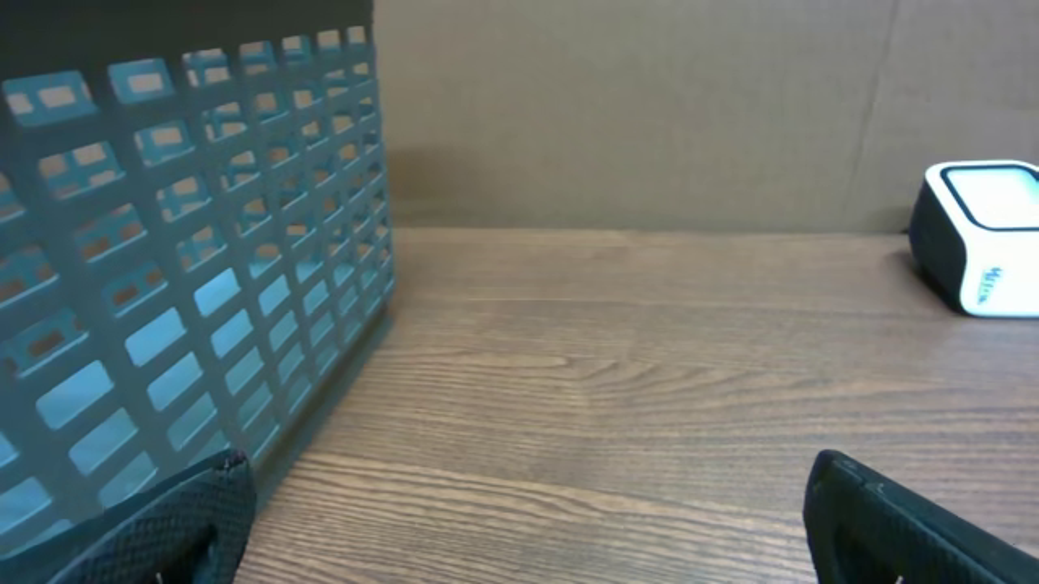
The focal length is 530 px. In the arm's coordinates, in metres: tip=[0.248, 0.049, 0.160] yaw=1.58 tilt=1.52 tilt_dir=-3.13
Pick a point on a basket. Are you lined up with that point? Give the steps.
Basket: at (197, 252)
Spot straight below the gripper: below the image
Error right in the image: about -0.149 m
Error up in the image: about 0.151 m
Image right, in the arm's axes = (cos(yaw), sin(yaw)) = (cos(1.58), sin(1.58)) = (-0.009, 1.000)
Image up, in the arm's axes = (-sin(yaw), cos(yaw)) = (-1.000, -0.009)
Move = error right * image right + error up * image up = -0.149 * (-0.009, 1.000) + 0.151 * (-1.000, -0.009) = (-0.150, -0.150) m
Goal = tip + move = (0.248, 0.049) + (-0.150, -0.150) = (0.098, -0.101) m
Distance to move = sqrt((-0.150)^2 + (-0.150)^2) = 0.212 m
Lined up (within 0.02 m)? 0.212 >= 0.02, so no
